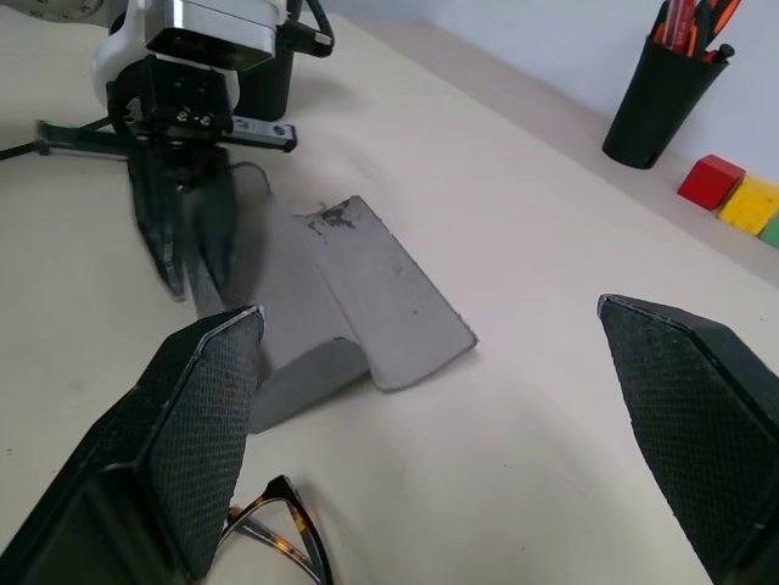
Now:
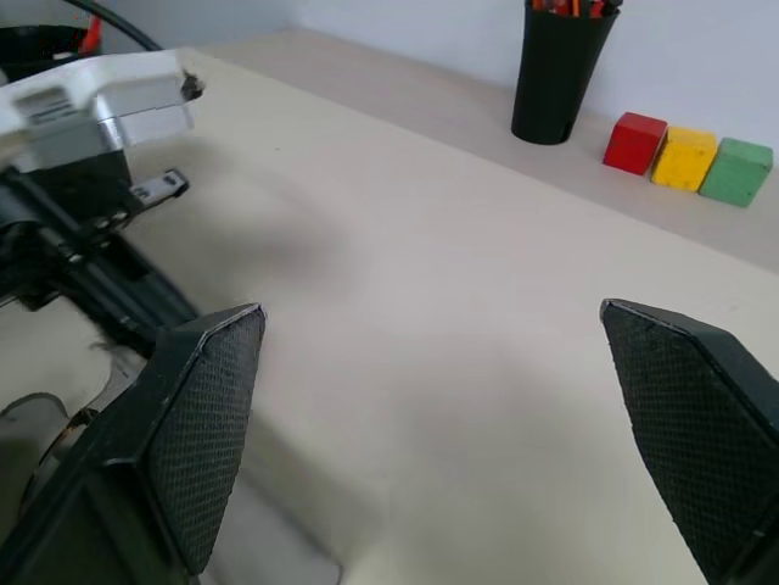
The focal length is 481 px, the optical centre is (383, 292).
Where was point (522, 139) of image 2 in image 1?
[611, 158]
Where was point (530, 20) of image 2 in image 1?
[647, 51]
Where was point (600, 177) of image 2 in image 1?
[674, 205]
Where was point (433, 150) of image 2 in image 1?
[530, 143]
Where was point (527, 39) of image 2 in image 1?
[639, 69]
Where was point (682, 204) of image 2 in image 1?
[743, 243]
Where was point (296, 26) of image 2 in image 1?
[431, 24]
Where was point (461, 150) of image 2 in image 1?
[554, 149]
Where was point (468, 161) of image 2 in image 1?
[558, 158]
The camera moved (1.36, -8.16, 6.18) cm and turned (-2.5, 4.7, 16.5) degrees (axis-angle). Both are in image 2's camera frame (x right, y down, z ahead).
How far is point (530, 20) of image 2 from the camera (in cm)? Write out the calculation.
Same point in image 1: (647, 51)
Lens distortion: small
Without the rotation = (647, 51) rotated by (2.5, -4.7, -16.5) degrees = (524, -26)
Disparity in y = -26 − 20 = -46 px
Pixels from centre = -26 − 292 = -318 px
Depth = (focal length × move down − pixels from centre × move ahead) ÷ disparity = (481 × (-8.16) − (-318) × 6.18) ÷ (-46) = (-3924.96 − (-1965.24)) ÷ (-46) = -1959.72 ÷ (-46) = 42.6 cm
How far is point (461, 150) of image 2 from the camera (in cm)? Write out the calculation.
Same point in image 1: (554, 149)
Lens distortion: small
Without the rotation = (554, 149) rotated by (2.5, -4.7, -16.5) degrees = (464, 92)
Disparity in y = 92 − 150 = -58 px
Pixels from centre = 92 − 292 = -200 px
Depth = (focal length × move down − pixels from centre × move ahead) ÷ disparity = (481 × (-8.16) − (-200) × 6.18) ÷ (-58) = (-3924.96 − (-1236)) ÷ (-58) = -2688.96 ÷ (-58) = 46.4 cm
